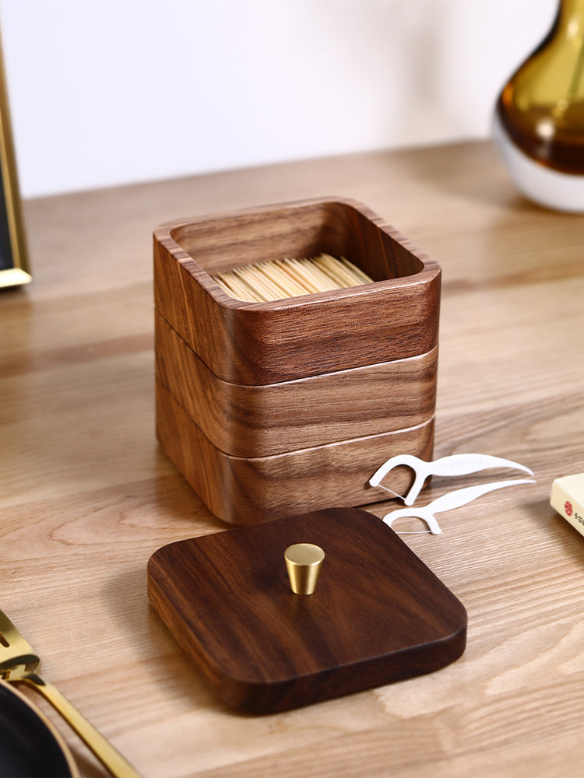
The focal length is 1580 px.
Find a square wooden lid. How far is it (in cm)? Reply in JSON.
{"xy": [300, 629], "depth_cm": 59.7}
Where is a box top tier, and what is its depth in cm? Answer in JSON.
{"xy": [299, 317], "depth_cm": 63.6}
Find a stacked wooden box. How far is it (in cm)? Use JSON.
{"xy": [292, 360], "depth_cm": 64.4}
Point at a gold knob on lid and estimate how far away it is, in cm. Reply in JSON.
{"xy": [304, 566], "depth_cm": 60.4}
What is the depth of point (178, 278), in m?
0.670
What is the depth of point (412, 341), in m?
0.666
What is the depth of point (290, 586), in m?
0.618
